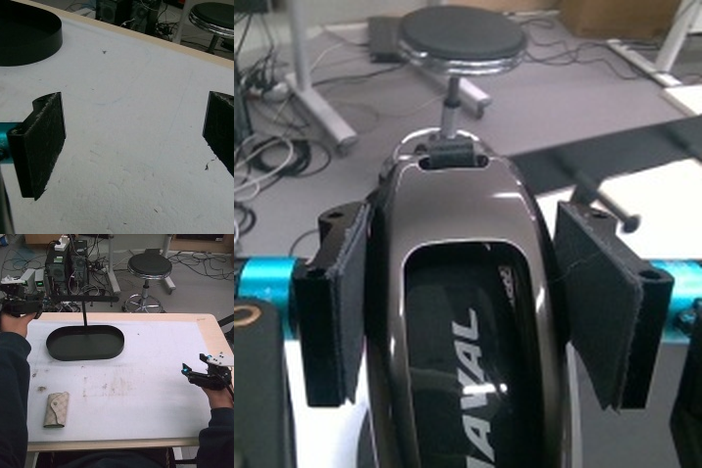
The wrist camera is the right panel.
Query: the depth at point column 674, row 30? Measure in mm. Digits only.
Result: 2200
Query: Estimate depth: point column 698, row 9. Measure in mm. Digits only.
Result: 2134
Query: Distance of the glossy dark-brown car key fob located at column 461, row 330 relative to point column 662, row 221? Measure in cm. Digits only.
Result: 43.3
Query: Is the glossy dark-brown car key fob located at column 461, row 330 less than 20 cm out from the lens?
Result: yep
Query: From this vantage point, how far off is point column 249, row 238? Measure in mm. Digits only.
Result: 1205
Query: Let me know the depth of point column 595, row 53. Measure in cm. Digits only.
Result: 242.4
